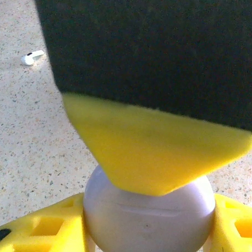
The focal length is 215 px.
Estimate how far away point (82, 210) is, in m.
0.075
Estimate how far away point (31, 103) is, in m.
0.275
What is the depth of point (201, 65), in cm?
3.2
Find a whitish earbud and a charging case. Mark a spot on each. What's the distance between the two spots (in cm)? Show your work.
Whitish earbud: at (32, 56), depth ~ 29.6 cm
Charging case: at (149, 232), depth ~ 7.0 cm
Gap across the image ~ 20.9 cm
Depth gap = 29.6 - 7.0 = 22.6 cm
Distance = sqrt(gap across the image**2 + depth gap**2) = sqrt(20.9**2 + 22.6**2) = 30.8 cm
